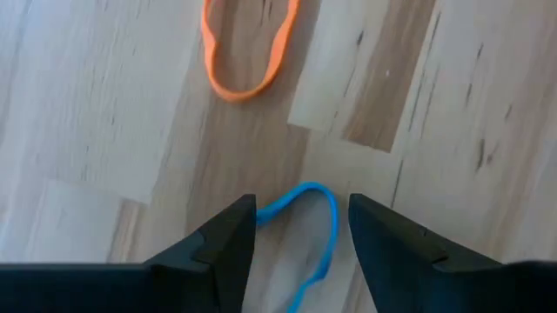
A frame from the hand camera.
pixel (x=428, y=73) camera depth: 4 in.
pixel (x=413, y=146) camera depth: 5 in.
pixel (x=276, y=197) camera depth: 5 in.
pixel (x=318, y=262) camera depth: 5 in.
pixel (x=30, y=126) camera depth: 4 in.
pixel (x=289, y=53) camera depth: 4 in.
